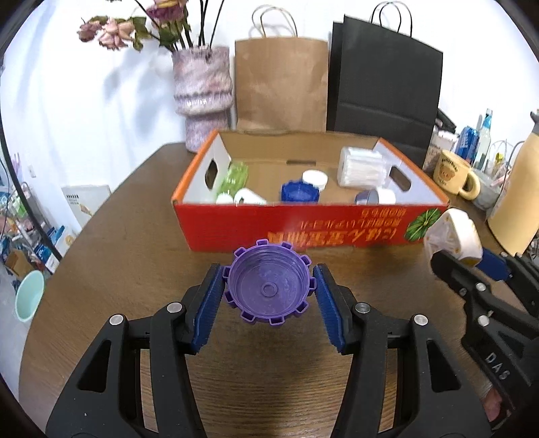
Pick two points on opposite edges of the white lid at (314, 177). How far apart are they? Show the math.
Real span ≈ 4.2 cm
Endpoints: (303, 171), (326, 184)
Span in the image = √((326 − 303)² + (184 − 171)²) = 26 px
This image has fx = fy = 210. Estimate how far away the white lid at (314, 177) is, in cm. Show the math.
Distance from the camera = focal length × real span / span in the image = 210 × 4.2 / 26 = 33.9 cm
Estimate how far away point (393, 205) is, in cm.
18.4
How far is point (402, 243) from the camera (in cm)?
22.8
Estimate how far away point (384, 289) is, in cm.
18.3
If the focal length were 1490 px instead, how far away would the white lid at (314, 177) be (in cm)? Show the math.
Distance from the camera = focal length × real span / span in the image = 1490 × 4.2 / 26 = 240.7 cm
